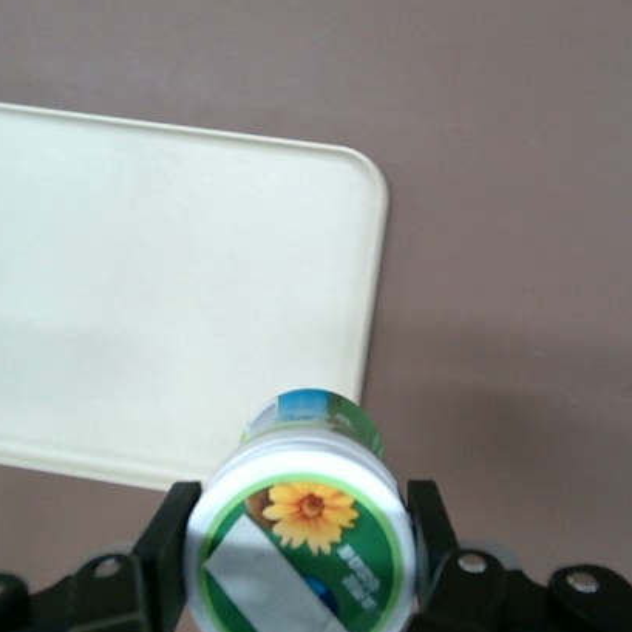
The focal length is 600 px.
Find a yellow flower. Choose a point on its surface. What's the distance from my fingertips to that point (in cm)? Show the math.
Where the fingertips would meet: at (306, 502), depth ≈ 15.5 cm
Yellow flower: at (311, 512), depth ≈ 13.2 cm
Forward = object depth - fingertip depth = 13.2 - 15.5 = -2.3 cm
Right of the fingertips ≈ 0.2 cm
Down from the fingertips ≈ -0.6 cm
Total distance = sqrt(forward^2 + right^2 + down^2) = sqrt((-2.3)^2 + 0.2^2 + (-0.6)^2) = 2.4 cm
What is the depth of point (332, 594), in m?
0.132
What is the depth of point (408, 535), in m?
0.133
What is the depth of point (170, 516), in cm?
12.6
